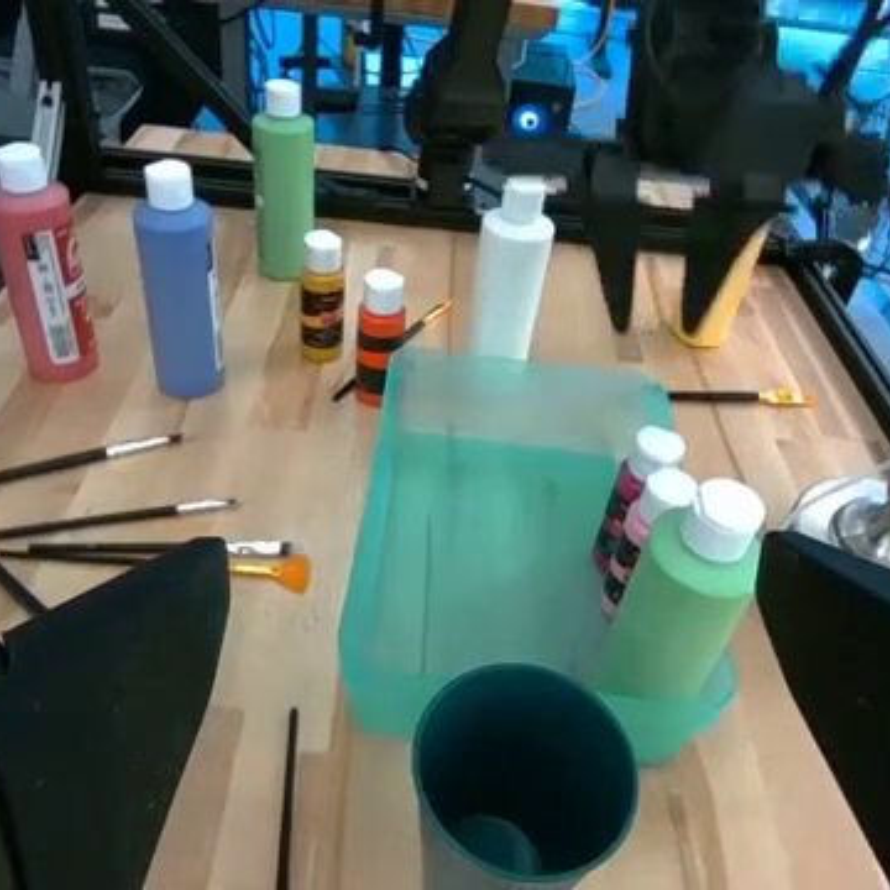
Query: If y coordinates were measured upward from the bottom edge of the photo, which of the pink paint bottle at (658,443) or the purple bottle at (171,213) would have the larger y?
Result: The purple bottle.
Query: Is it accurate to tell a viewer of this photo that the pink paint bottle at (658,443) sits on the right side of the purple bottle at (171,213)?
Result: Yes.
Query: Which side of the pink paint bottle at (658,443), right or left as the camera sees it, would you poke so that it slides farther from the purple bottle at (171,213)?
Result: Left.
